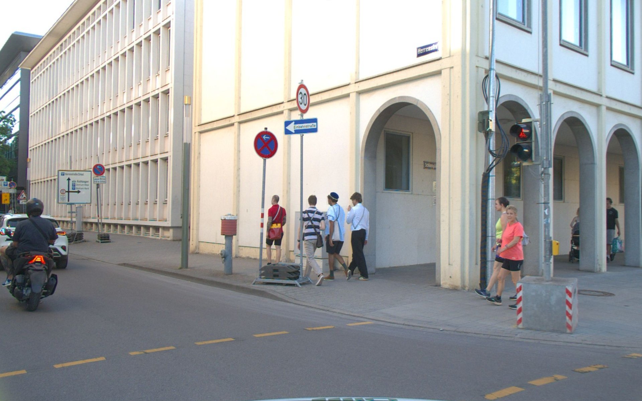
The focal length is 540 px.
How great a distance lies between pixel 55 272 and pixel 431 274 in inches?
309

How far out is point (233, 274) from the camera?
42.6 feet

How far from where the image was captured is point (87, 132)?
1520 inches

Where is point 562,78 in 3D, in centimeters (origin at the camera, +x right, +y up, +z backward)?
(554, 265, -1266)

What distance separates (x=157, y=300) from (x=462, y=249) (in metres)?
5.71

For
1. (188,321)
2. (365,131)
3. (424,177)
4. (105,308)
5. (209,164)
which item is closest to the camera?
(188,321)

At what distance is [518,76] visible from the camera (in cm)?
1131

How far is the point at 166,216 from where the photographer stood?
27.2 metres

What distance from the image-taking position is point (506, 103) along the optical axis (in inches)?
465

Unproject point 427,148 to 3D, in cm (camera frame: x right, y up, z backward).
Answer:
(275, 125, -1470)

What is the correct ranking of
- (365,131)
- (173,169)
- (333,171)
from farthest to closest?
1. (173,169)
2. (333,171)
3. (365,131)

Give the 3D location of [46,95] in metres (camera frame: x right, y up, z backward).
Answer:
(-25.29, 8.76, -48.86)

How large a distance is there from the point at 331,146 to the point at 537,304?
7.34 metres

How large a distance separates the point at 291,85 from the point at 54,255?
26.1 ft

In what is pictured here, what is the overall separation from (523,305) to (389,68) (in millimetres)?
6376

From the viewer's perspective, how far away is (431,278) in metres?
11.6

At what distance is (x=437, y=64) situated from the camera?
10852mm

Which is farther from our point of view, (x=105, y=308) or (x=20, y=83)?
(x=20, y=83)

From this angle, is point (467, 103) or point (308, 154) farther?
point (308, 154)

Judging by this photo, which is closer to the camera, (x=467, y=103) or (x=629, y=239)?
(x=467, y=103)

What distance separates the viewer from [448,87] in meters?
10.6

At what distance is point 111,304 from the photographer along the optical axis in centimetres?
913

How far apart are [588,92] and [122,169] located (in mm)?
26749
